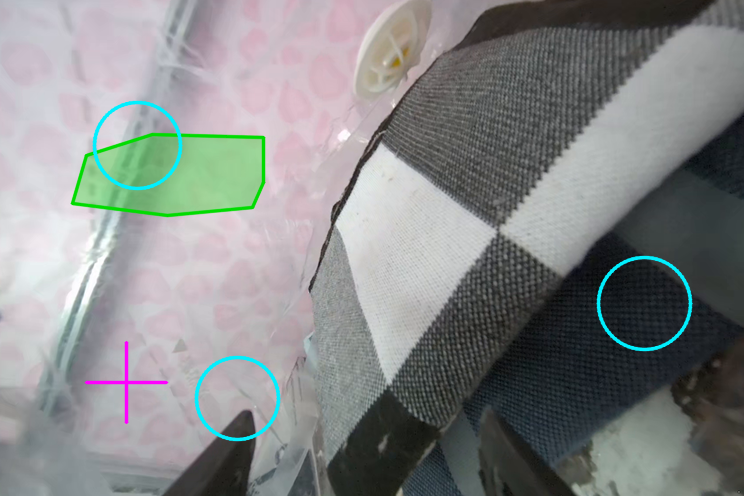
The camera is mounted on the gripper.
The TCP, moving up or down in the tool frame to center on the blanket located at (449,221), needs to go 1.6 inches up.
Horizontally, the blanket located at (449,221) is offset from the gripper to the right.
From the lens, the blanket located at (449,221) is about 5.3 inches away.
